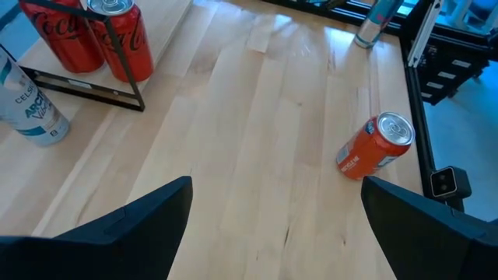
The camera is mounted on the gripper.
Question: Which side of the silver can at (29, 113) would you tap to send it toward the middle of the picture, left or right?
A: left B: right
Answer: A: left

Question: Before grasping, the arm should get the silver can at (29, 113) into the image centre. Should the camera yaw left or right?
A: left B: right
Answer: A: left

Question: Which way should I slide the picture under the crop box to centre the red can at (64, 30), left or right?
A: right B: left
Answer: A: right

